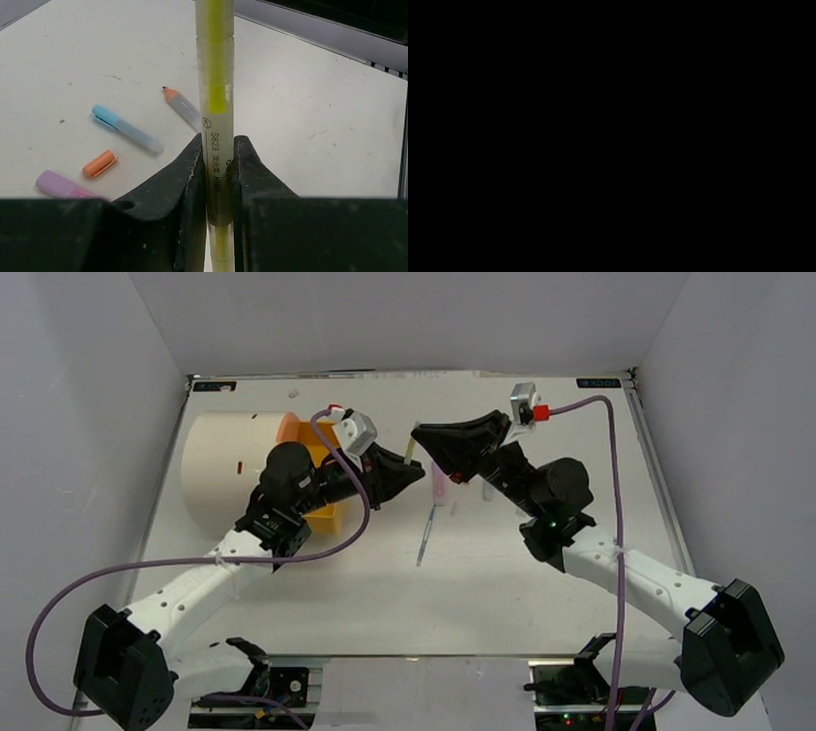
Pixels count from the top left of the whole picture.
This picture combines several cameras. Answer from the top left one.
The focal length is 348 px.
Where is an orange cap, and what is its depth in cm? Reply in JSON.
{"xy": [99, 163], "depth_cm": 43.9}
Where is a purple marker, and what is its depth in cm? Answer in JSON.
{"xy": [61, 185], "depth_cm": 41.4}
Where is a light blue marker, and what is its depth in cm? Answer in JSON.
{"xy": [128, 130], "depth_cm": 48.4}
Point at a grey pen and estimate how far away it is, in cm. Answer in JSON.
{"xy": [181, 105], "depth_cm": 53.4}
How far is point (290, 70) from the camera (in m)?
0.644
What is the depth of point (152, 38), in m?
0.641
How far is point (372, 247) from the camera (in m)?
0.032
